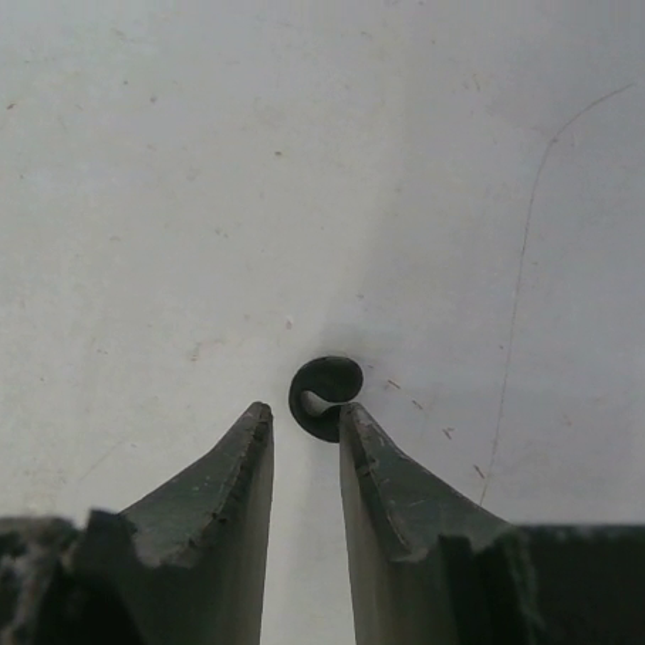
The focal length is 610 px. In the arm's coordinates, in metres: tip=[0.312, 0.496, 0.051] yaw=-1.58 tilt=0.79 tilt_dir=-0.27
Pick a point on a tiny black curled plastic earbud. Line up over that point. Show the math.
Tiny black curled plastic earbud: at (328, 377)
Spot straight below the gripper: (271, 383)
Gap right in the image ~ 0.017 m
Gap up in the image ~ 0.002 m
Image right, in the arm's axes = (cos(yaw), sin(yaw)) = (cos(-1.58), sin(-1.58)) = (-0.009, -1.000)
Image up, in the arm's axes = (-sin(yaw), cos(yaw)) = (1.000, -0.009)
Move = gap right * image right + gap up * image up = 0.017 * (-0.009, -1.000) + 0.002 * (1.000, -0.009) = (0.002, -0.017) m
New position = tip + move = (0.312, 0.496) + (0.002, -0.017) = (0.314, 0.479) m
Distance to move = sqrt(0.002**2 + (-0.017)**2) = 0.017 m
Lined up before moving (within 0.02 m)? 0.017 < 0.02, so yes
